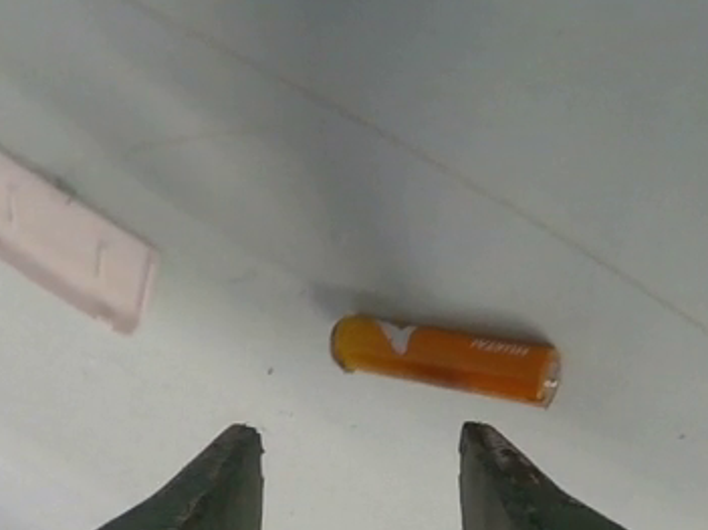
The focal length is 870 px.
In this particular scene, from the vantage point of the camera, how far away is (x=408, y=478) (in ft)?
0.692

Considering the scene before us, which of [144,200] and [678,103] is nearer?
[678,103]

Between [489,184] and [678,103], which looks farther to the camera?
[489,184]

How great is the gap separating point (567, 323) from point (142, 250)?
3.70 inches

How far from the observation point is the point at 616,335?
13.7 centimetres

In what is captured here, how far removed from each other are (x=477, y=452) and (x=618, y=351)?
0.099ft

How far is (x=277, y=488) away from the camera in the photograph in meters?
0.259

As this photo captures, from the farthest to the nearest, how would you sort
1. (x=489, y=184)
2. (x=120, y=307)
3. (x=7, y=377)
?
(x=7, y=377) > (x=120, y=307) > (x=489, y=184)

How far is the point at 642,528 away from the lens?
0.176 m

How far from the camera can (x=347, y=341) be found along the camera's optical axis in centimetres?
16.4

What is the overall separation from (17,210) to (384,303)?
0.307ft

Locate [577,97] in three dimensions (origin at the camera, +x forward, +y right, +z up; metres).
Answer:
(0.109, 0.028, 0.020)

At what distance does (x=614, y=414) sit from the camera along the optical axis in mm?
152

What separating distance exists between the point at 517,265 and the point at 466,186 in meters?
0.016

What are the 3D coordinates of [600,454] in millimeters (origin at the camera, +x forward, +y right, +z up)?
(163, 47, -36)

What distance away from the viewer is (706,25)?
0.309ft

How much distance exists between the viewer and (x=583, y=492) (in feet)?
0.579

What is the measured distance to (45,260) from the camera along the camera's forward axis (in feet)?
0.699

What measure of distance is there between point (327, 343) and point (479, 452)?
0.062 meters

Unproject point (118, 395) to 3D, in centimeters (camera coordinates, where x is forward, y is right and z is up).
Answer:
(26.5, -7.3, -4.1)

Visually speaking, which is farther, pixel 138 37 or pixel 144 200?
pixel 144 200

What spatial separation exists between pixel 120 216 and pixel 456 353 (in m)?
0.079

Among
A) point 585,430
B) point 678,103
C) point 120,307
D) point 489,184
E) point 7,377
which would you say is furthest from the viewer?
point 7,377
